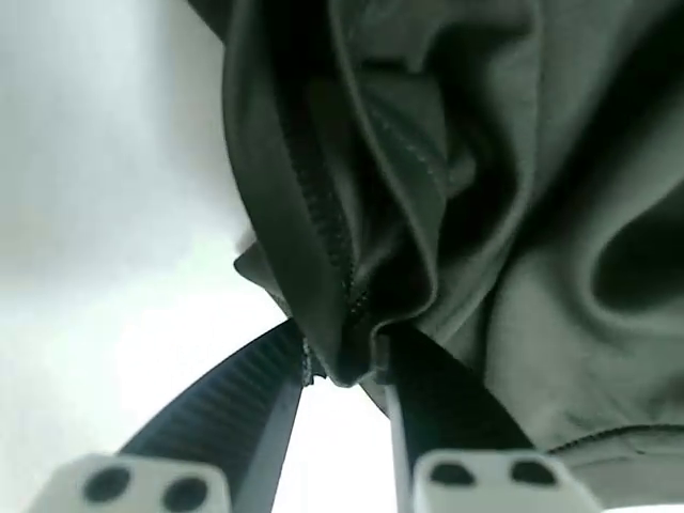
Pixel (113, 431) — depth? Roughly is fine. Around 16 centimetres.
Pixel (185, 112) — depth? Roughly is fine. Around 12 centimetres.
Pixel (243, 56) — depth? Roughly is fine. Around 10 centimetres.
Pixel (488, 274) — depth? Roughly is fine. Around 13 centimetres.
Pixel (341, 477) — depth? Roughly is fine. Around 16 centimetres.
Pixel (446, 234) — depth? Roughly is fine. Around 12 centimetres.
